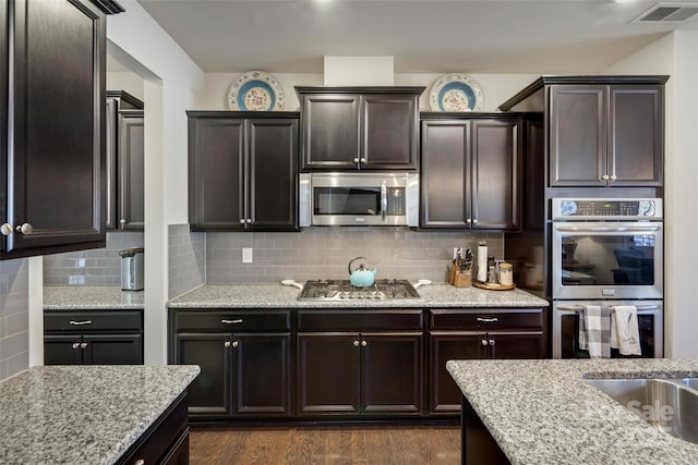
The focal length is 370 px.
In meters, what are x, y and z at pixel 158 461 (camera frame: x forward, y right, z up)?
(1.22, -0.63, -0.76)

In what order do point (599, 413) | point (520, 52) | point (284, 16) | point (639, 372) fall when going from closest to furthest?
point (599, 413) → point (639, 372) → point (284, 16) → point (520, 52)

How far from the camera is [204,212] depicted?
9.64ft

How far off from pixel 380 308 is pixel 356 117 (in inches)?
58.1

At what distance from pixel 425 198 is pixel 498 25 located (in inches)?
51.2

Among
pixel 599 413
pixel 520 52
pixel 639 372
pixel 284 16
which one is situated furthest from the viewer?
pixel 520 52

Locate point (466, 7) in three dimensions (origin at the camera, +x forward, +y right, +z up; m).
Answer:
(2.30, 0.74, 1.42)

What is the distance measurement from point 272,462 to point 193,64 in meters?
3.08

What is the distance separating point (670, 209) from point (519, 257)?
1026 millimetres

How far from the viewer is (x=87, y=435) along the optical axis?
101 cm

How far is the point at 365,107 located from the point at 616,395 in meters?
2.34

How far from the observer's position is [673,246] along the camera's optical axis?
2555 millimetres

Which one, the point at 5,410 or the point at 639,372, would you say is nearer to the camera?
the point at 5,410

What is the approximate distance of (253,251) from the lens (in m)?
3.31

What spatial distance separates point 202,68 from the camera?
321 centimetres

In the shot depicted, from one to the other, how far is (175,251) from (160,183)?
0.51m

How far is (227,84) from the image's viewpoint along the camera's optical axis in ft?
10.9

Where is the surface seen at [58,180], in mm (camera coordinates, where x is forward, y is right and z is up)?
(1174, -932, 168)

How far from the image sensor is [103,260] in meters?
3.15

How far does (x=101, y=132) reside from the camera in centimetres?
137

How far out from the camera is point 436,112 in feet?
9.53

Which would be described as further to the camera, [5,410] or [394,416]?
[394,416]

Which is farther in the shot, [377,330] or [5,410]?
[377,330]
